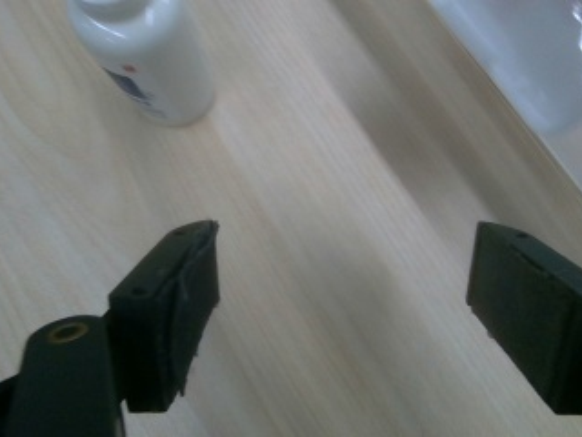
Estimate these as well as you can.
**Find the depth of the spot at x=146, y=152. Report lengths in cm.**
15.0 centimetres

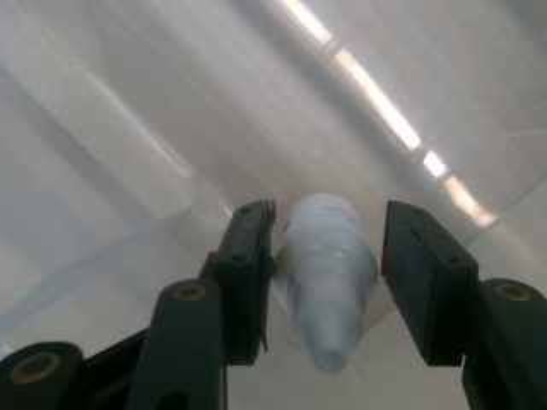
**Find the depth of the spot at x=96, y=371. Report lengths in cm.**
6.2 centimetres

